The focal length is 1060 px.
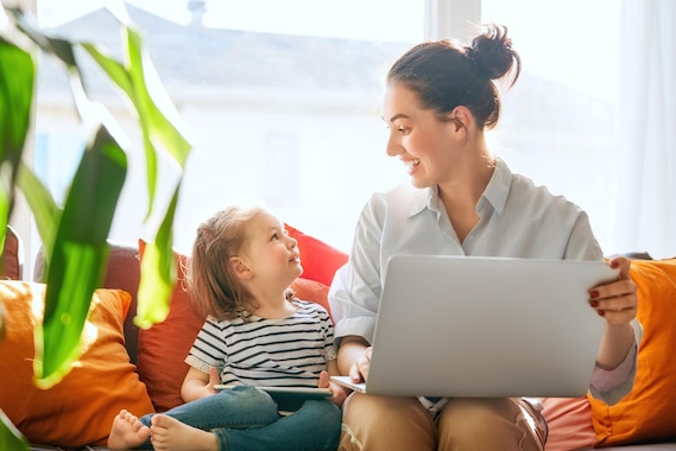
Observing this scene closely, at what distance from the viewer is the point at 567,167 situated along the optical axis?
11.2 feet

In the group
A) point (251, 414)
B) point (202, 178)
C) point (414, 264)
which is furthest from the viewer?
point (202, 178)

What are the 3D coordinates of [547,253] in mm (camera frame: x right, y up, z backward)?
(419, -56, -2126)

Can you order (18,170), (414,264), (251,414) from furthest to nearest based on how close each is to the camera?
1. (251,414)
2. (414,264)
3. (18,170)

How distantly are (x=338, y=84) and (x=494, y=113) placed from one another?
1000 millimetres

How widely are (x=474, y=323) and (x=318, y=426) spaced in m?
0.49

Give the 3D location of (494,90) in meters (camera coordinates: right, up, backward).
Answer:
(0.33, 0.29, -2.26)

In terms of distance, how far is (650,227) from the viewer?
3.34m

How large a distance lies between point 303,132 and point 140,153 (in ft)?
1.59

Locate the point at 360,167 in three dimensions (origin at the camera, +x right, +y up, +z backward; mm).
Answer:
(68, 174, -3200)

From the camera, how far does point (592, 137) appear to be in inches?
136

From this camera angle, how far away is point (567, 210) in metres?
2.15

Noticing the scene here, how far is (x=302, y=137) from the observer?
3.13m

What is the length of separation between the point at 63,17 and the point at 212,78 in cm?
45

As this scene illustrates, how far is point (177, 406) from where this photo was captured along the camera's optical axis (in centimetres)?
227

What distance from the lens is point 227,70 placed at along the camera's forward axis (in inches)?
122

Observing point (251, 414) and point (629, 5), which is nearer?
point (251, 414)

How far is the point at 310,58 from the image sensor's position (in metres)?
3.16

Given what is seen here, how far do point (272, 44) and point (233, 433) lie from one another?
1.44 metres

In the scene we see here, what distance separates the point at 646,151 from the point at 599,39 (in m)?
0.41

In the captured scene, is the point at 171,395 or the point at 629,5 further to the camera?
the point at 629,5

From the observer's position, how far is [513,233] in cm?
216

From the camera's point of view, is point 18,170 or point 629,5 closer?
point 18,170
